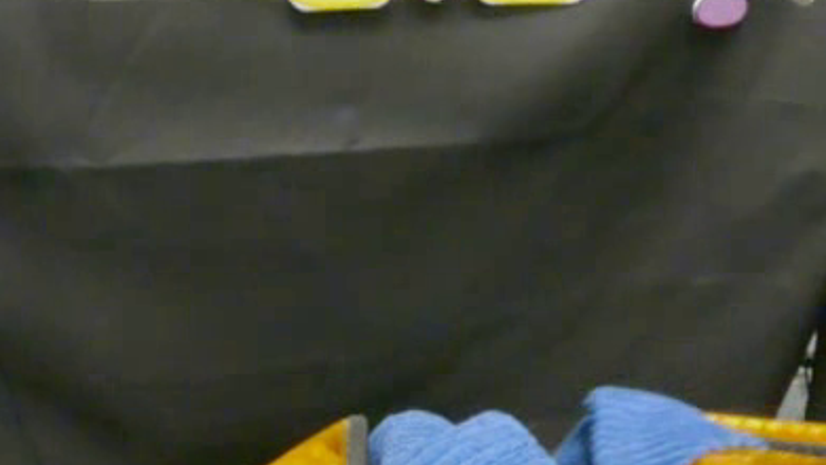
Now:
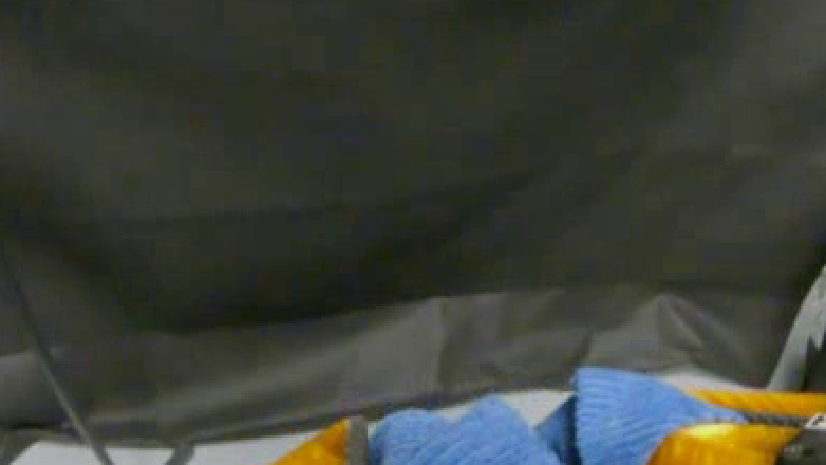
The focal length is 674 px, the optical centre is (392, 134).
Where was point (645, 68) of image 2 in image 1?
[597, 221]
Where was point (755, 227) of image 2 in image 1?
[721, 347]
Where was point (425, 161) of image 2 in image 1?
[397, 321]
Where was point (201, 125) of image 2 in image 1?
[190, 300]
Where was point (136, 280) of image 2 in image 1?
[137, 432]
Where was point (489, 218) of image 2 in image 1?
[462, 366]
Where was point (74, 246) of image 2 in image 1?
[79, 403]
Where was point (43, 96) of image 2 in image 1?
[44, 274]
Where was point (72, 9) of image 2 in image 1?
[67, 199]
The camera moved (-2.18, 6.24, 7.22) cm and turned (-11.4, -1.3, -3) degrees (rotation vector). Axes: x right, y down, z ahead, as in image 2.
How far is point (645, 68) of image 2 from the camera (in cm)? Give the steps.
Same point in image 1: (597, 221)
Lens distortion: too large to triangulate
Estimated depth ≈ 75.4 cm
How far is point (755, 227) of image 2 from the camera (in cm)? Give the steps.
Same point in image 1: (721, 347)
Lens distortion: too large to triangulate
Estimated depth ≈ 92.6 cm
